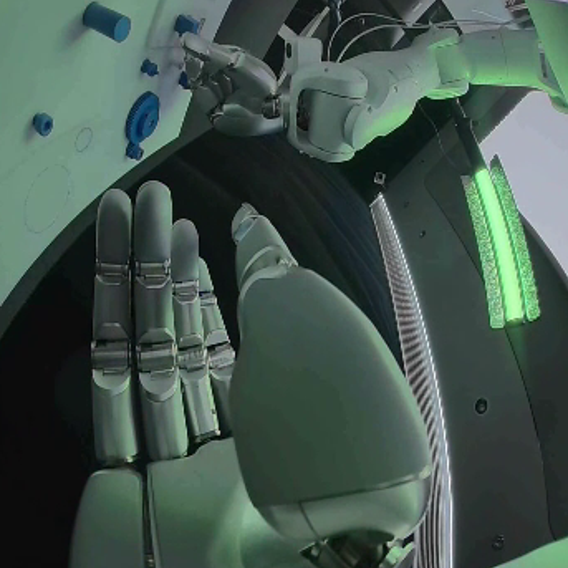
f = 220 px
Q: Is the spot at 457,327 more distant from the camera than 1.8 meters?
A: No.
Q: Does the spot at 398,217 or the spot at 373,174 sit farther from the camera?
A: The spot at 373,174.
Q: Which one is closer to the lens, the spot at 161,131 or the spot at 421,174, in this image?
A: The spot at 161,131.
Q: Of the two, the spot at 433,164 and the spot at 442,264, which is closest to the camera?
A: The spot at 442,264.
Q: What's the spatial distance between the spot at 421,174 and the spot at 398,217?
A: ~0.55 meters.
